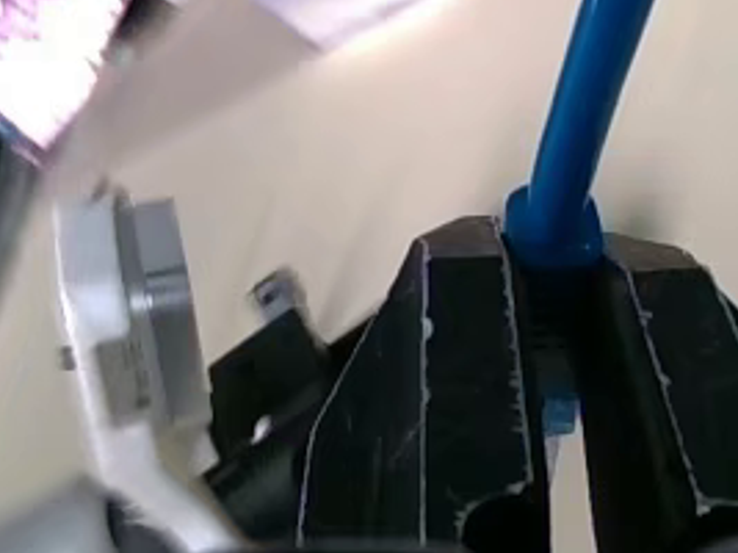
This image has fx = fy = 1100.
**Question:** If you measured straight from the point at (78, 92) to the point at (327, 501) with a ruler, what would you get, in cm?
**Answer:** It comes to 95.8cm.

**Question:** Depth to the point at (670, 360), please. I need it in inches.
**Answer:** I'd estimate 3.0in.

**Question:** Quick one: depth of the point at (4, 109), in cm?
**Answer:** About 101.2cm.

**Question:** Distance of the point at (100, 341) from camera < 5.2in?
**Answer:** No.

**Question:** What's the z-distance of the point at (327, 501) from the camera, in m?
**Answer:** Around 0.072m.

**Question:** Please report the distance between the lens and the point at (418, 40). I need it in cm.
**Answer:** The camera is 41.6cm from the point at (418, 40).

